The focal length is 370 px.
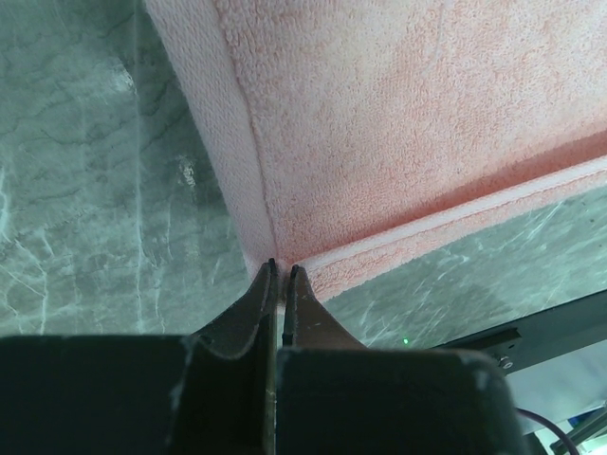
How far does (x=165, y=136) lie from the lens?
0.132 metres

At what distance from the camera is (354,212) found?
17.7 cm

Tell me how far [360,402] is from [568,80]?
0.194 m

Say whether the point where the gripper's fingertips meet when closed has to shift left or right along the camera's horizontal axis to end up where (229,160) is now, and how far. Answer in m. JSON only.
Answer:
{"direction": "left", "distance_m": 0.022}

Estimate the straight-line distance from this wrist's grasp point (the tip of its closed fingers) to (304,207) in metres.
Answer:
0.034

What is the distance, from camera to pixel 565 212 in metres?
0.234

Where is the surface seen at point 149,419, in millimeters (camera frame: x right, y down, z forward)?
(-12, 15, 30)

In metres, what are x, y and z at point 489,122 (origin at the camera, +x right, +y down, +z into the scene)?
(0.085, -0.049, 0.167)

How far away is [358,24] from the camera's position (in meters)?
0.123

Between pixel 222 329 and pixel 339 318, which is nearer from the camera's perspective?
pixel 222 329

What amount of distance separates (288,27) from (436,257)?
164mm

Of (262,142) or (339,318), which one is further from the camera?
(339,318)

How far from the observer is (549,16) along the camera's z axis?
5.59 inches

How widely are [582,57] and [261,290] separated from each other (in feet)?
0.553

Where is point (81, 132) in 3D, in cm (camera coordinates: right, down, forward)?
(-7.4, -3.3, 12.3)

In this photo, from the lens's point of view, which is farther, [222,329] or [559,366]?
[559,366]

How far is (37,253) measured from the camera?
0.151 m

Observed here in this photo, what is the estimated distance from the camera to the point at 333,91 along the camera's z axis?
5.37 inches

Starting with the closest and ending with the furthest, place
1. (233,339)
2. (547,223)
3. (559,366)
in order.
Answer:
1. (233,339)
2. (547,223)
3. (559,366)

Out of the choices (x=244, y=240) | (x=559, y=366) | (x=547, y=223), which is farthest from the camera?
(x=559, y=366)

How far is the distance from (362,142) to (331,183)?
22 mm

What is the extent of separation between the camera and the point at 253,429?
0.066 meters

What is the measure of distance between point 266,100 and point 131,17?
0.047 m

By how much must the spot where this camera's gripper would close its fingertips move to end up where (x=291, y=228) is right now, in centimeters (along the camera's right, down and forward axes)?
(0.1, -1.8, 2.4)

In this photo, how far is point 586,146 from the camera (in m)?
0.193

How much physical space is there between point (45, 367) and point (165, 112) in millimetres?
110

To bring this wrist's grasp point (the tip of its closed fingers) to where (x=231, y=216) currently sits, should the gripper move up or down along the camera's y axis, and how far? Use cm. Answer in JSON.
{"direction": "up", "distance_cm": 2.4}
